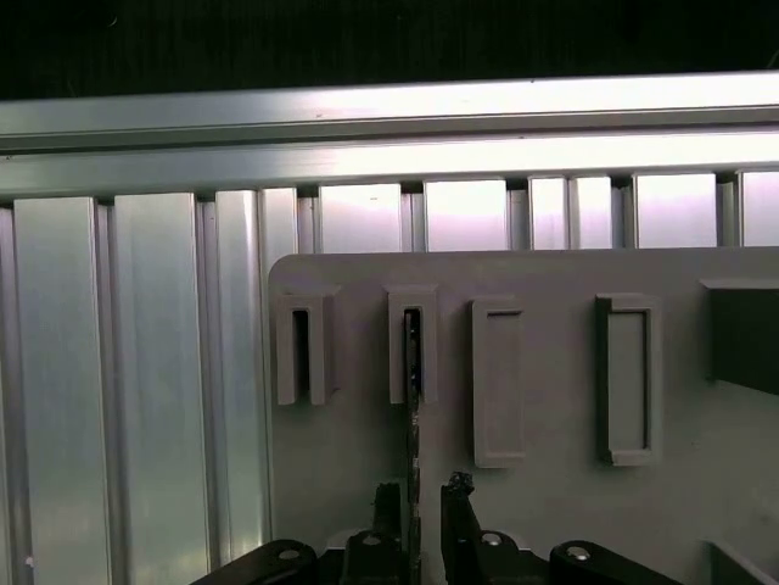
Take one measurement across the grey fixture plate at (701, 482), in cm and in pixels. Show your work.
True size ≈ 10.6 cm
Edges: (524, 254), (524, 539)
Size in pixels = 539 − 254 = 285 px
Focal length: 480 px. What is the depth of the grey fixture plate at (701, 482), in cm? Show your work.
Distance from the camera = focal length × true size ÷ size in pixels = 480 × 10.6 ÷ 285 = 17.9 cm
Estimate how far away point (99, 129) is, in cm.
18.1
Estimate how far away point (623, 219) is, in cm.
18.4
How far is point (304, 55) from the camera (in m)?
0.980
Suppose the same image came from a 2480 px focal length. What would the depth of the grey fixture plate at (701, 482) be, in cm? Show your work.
Distance from the camera = focal length × true size ÷ size in pixels = 2480 × 10.6 ÷ 285 = 92.2 cm
